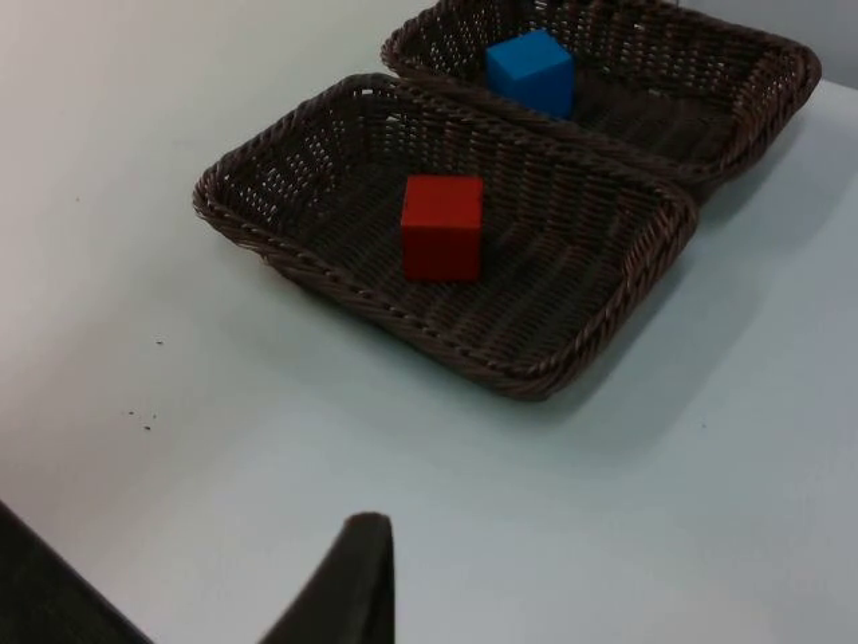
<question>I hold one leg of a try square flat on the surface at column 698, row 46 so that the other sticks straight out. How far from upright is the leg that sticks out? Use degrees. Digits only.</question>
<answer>73</answer>
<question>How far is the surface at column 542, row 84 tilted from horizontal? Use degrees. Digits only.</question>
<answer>89</answer>
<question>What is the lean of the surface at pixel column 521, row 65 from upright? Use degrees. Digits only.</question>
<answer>87</answer>
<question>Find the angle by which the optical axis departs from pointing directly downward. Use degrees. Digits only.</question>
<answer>43</answer>
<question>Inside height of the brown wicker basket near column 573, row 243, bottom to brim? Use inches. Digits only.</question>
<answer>2.0</answer>
